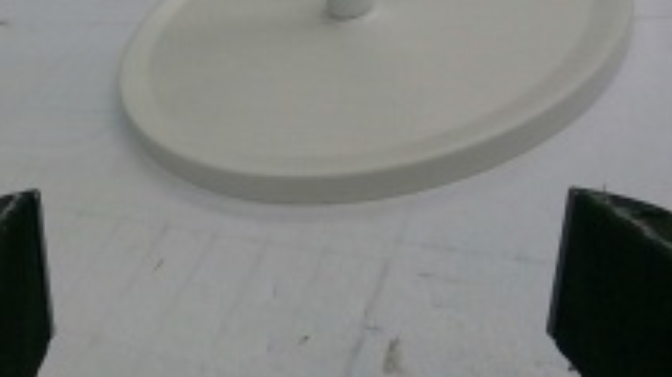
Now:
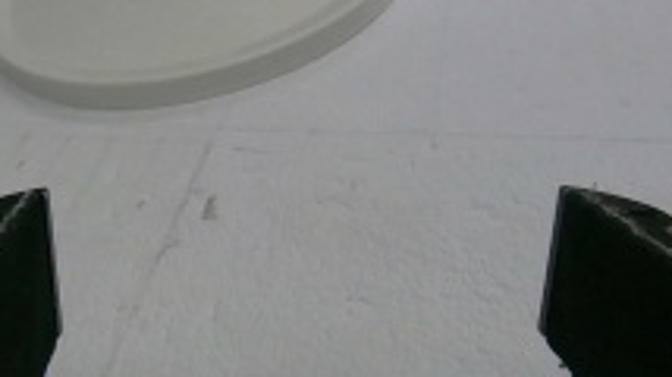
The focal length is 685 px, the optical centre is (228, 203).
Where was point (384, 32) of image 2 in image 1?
[606, 125]
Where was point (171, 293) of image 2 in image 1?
out of view
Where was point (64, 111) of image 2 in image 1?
[208, 198]
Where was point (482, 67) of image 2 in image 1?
out of view
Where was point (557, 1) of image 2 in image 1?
out of view
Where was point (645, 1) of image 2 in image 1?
out of view
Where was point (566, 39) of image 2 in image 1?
out of view
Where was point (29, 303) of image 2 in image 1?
on the gripper
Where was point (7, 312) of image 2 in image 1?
on the gripper
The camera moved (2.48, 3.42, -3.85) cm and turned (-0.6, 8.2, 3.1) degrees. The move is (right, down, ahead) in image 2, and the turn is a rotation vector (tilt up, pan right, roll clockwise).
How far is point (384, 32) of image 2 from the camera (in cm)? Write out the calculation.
Same point in image 1: (606, 125)
Lens distortion: small
Corrected for the turn = (606, 125) rotated by (0.6, -8.2, -3.1) degrees = (483, 106)
Disparity in x = 483 - 384 = 99 px
Pixels from centre = 483 - 228 = 255 px
Depth = (focal length * move right - pixels from centre * move ahead) / disparity = (685 * 2.48 - 255 * (-3.85)) / 99 = (1698.8 - (-981.75)) / 99 = 2680.55 / 99 = 27.1 cm
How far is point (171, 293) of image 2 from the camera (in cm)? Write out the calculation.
Same point in image 1: out of view, so can't triangulate
Depth ≈ 19.7 cm
